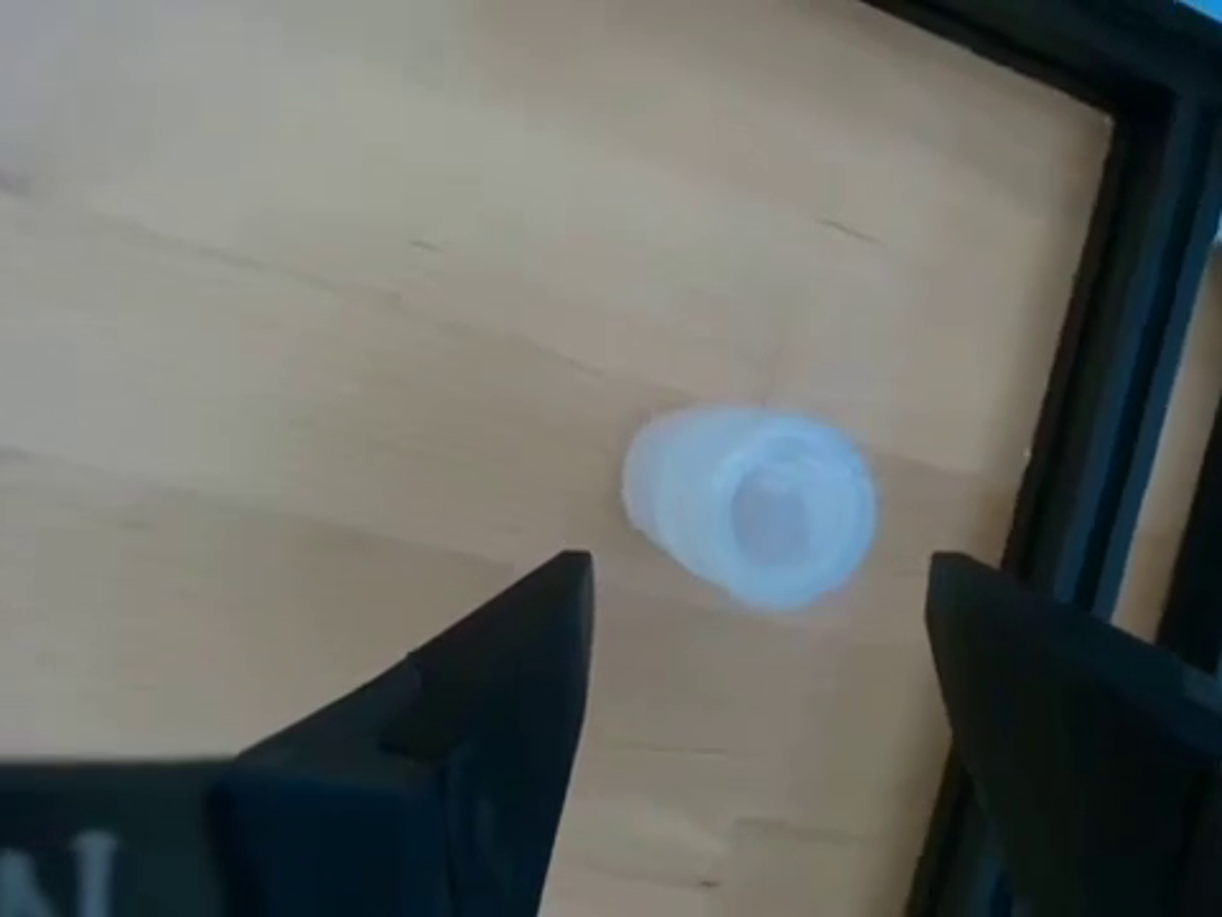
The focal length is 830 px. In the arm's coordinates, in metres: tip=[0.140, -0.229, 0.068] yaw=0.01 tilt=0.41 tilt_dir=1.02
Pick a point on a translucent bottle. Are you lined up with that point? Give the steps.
Translucent bottle: at (747, 480)
Where the gripper would land: (714, 572)
Offset right in the picture ≈ 0.004 m
Offset up in the picture ≈ 0.015 m
Picture right, in the arm's axes = (cos(yaw), sin(yaw)) = (cos(0.01), sin(0.01)) = (1.000, 0.010)
Picture up, in the arm's axes = (-sin(yaw), cos(yaw)) = (-0.010, 1.000)
Move = offset right × picture right + offset up × picture up = 0.004 × (1.000, 0.010) + 0.015 × (-0.010, 1.000) = (0.004, 0.015) m
Target = tip + move = (0.140, -0.229) + (0.004, 0.015) = (0.144, -0.214) m
Distance to move = √(0.004² + 0.015²) = 0.016 m
Lined up (within 0.02 m)? 0.016 < 0.02, so yes
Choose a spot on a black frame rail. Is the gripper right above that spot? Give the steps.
Black frame rail: at (1200, 87)
Where the gripper would land: (714, 572)
Offset right in the picture ≈ 0.134 m
Offset up in the picture ≈ 0.109 m
Picture right, in the arm's axes = (cos(yaw), sin(yaw)) = (cos(0.01), sin(0.01)) = (1.000, 0.010)
Picture up, in the arm's axes = (-sin(yaw), cos(yaw)) = (-0.010, 1.000)
Move = offset right × picture right + offset up × picture up = 0.134 × (1.000, 0.010) + 0.109 × (-0.010, 1.000) = (0.133, 0.110) m
Target = tip + move = (0.140, -0.229) + (0.133, 0.110) = (0.273, -0.119) m
Distance to move = √(0.133² + 0.110²) = 0.173 m
Lined up (within 0.02 m)? 0.173 ≥ 0.02, so no
